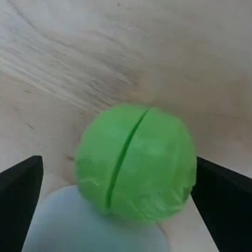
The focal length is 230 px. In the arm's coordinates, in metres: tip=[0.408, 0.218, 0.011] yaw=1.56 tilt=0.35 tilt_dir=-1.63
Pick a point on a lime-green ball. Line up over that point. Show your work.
Lime-green ball: pixel (136, 163)
Going straight down, the gripper lands at: (115, 167)
Error right in the image: about 0.013 m
Error up in the image: about 0.015 m
Image right, in the arm's axes = (cos(yaw), sin(yaw)) = (cos(1.56), sin(1.56)) = (0.011, 1.000)
Image up, in the arm's axes = (-sin(yaw), cos(yaw)) = (-1.000, 0.011)
Move = error right * image right + error up * image up = 0.013 * (0.011, 1.000) + 0.015 * (-1.000, 0.011) = (-0.015, 0.013) m
Target = tip + move = (0.408, 0.218) + (-0.015, 0.013) = (0.393, 0.231) m
Distance to move = sqrt((-0.015)^2 + 0.013^2) = 0.01985 m
Lined up before moving (within 0.02 m)? 0.01985 < 0.02, so yes
